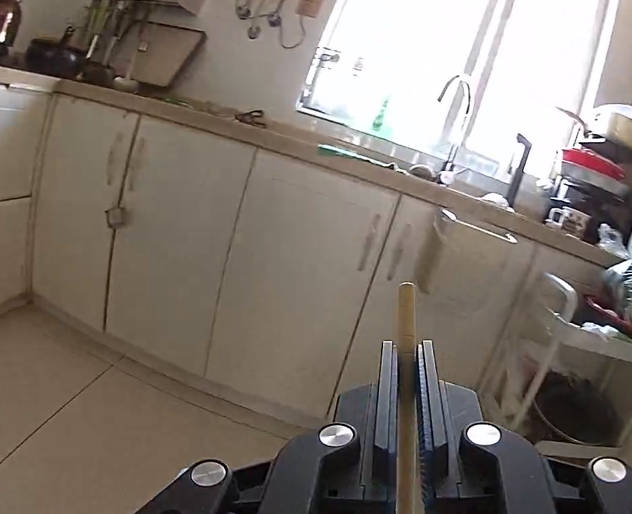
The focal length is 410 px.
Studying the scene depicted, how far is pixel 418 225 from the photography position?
953mm

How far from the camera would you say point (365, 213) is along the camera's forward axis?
0.969 meters

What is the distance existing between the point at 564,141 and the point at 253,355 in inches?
53.86

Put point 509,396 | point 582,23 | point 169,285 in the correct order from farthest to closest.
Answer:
point 582,23, point 169,285, point 509,396

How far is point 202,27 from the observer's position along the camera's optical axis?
1439 millimetres

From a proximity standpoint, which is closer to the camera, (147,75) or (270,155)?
(270,155)

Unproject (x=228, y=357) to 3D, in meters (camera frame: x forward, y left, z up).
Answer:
(1.116, 0.252, -0.278)

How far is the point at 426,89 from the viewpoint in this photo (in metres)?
1.423

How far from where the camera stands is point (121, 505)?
27.56 inches

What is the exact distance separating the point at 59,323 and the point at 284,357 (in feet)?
2.721

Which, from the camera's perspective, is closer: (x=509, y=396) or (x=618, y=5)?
(x=509, y=396)

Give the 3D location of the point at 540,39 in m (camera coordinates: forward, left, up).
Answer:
(1.314, -0.871, 0.897)

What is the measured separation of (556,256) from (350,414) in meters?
1.008

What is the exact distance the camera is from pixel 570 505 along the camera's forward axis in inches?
2.20

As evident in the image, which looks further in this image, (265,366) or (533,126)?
(533,126)

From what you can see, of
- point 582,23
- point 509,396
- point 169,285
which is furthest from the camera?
point 582,23

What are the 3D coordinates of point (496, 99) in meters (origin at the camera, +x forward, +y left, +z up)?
(1.398, -0.680, 0.617)

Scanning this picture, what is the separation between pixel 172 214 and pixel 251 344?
1.318ft

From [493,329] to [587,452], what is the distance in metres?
0.410

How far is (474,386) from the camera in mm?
1011

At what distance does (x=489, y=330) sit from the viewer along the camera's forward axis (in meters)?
0.970

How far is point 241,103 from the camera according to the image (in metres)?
1.484

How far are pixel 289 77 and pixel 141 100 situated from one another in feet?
2.095
